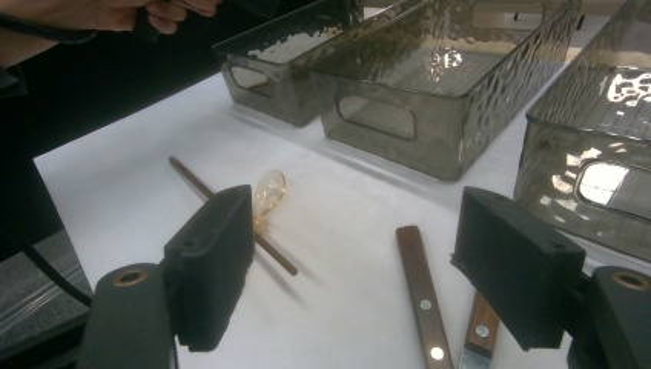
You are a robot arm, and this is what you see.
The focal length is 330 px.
**If you measured from the camera, how much farther would the spot at pixel [317, 242] be than the spot at pixel [650, 162] (metres)? Digits only.**
0.092

**Identify the one closer to the camera: the spot at pixel [114, 317] or the spot at pixel [49, 71].**
spot at pixel [114, 317]

**What depth does the camera see the spot at pixel [630, 292] at (metres)? Digits only.**
0.058

**Guess how far the spot at pixel [564, 116] is from the lens. Give it in metres. Digits only.**
0.255

**If I drew a straight line from the spot at pixel [49, 71] to the spot at pixel [650, 162], how long would it be (metres)? Digits only.**
1.219

**Kindly provide the distance between the spot at pixel [541, 322] and the spot at pixel [564, 116]. Give it in metres. Digits only.**
0.245

